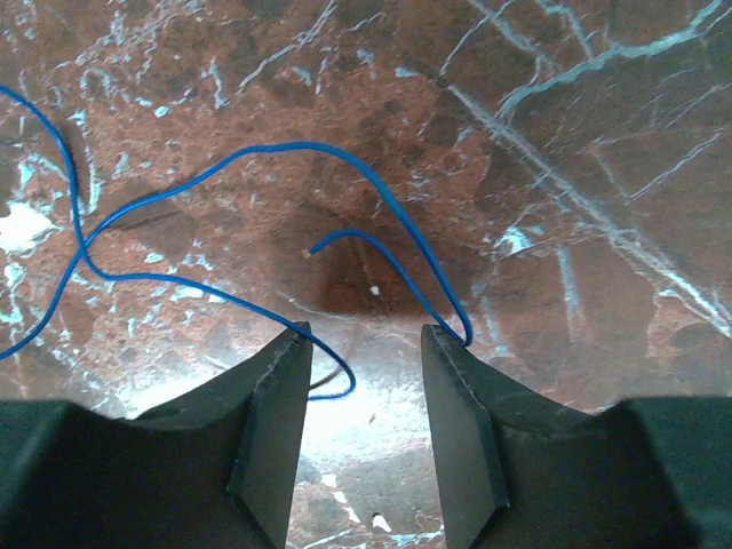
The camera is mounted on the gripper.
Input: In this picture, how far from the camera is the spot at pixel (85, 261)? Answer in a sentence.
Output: Seen from the camera, the spot at pixel (85, 261) lies at a depth of 6.2 inches.
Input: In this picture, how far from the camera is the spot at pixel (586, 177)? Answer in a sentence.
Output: Seen from the camera, the spot at pixel (586, 177) lies at a depth of 5.9 inches.
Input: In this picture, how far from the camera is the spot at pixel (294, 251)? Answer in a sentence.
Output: Seen from the camera, the spot at pixel (294, 251) lies at a depth of 6.2 inches.
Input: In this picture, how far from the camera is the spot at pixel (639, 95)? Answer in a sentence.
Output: Seen from the camera, the spot at pixel (639, 95) lies at a depth of 5.6 inches.
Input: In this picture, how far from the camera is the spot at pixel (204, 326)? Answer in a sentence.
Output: Seen from the camera, the spot at pixel (204, 326) lies at a depth of 6.5 inches.
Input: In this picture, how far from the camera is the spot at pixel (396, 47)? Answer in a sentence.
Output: Seen from the camera, the spot at pixel (396, 47) lies at a depth of 5.5 inches.
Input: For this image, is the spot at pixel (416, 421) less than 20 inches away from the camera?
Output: yes
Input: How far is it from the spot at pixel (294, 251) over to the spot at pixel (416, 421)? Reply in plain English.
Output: Straight-line distance, the spot at pixel (294, 251) to the spot at pixel (416, 421): 3.2 inches.
